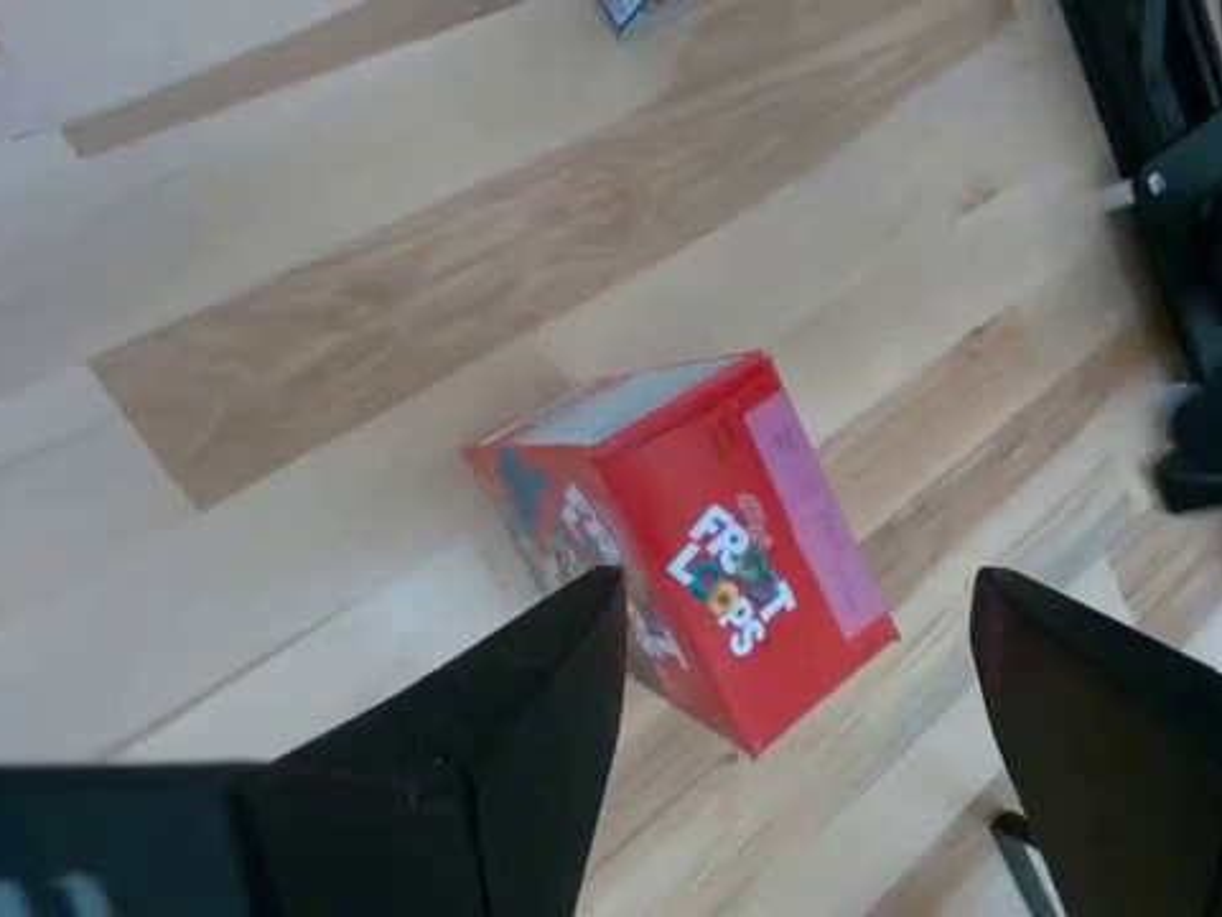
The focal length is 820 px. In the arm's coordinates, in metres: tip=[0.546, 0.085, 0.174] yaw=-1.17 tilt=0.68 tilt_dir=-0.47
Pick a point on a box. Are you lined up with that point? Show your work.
Box: pixel (658, 480)
Where the gripper would land, going straight down: (466, 553)
Gap right in the picture ~ 0.005 m
Gap up in the picture ~ 0.019 m
Picture right, in the arm's axes = (cos(yaw), sin(yaw)) = (cos(-1.17), sin(-1.17)) = (0.390, -0.921)
Picture up, in the arm's axes = (-sin(yaw), cos(yaw)) = (0.921, 0.390)
Move = gap right * picture right + gap up * picture up = 0.005 * (0.390, -0.921) + 0.019 * (0.921, 0.390) = (0.019, 0.003) m
Target = tip + move = (0.546, 0.085) + (0.019, 0.003) = (0.565, 0.088) m
Distance to move = sqrt(0.019**2 + 0.003**2) = 0.019 m
Lined up (within 0.02 m)? 0.019 < 0.02, so yes
